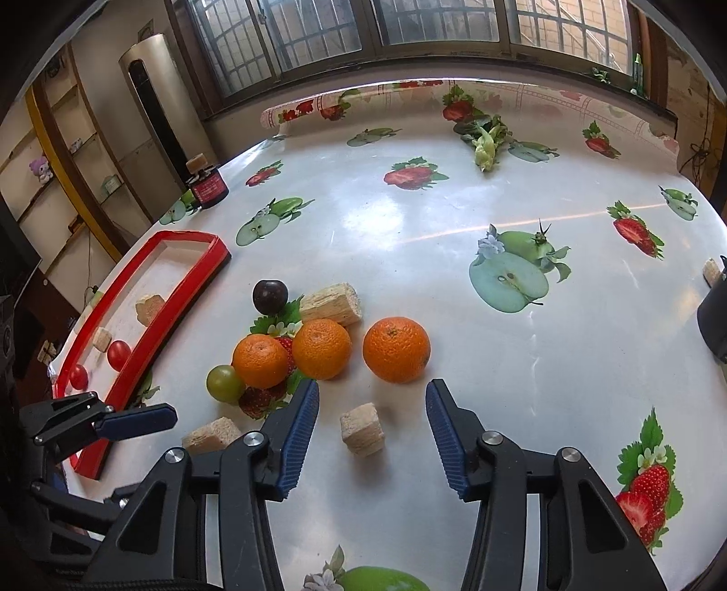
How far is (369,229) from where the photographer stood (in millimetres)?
247

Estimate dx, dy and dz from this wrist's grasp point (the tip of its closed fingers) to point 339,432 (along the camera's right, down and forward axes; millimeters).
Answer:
(-19, 30, 17)

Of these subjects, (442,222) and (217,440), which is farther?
(442,222)

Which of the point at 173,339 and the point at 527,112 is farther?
the point at 527,112

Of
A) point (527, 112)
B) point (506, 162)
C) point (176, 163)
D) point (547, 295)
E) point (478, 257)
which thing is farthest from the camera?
point (176, 163)

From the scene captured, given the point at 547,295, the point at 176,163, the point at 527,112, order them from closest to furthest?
the point at 547,295, the point at 527,112, the point at 176,163

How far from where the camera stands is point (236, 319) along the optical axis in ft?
0.70

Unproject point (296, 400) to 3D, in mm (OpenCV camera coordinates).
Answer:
(-28, 32, 98)

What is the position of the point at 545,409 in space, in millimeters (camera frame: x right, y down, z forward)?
(97, 53, 127)

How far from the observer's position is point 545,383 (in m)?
0.14

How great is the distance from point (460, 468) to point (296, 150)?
0.56 m

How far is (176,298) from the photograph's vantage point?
21.7 cm

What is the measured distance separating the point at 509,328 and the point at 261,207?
323 millimetres

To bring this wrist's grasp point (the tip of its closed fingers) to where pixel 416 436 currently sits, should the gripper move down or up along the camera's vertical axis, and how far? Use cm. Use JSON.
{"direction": "down", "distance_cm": 2.8}

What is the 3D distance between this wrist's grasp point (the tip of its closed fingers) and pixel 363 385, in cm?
3.3

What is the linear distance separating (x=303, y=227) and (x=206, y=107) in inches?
84.42

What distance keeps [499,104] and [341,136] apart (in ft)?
0.99

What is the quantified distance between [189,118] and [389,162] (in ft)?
6.35

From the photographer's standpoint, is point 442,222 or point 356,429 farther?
point 442,222

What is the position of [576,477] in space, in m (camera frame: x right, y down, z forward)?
(0.056, 0.045, 0.051)

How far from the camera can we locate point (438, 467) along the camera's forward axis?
0.407ft

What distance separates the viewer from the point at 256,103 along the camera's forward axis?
127.2 cm

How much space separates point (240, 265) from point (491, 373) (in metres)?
0.24

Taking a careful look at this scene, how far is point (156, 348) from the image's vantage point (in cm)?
20.4

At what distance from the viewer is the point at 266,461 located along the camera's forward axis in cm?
7.0

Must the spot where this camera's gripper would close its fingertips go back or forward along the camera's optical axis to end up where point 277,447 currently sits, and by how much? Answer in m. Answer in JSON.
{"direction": "back", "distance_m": 0.056}

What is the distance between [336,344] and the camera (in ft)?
0.50
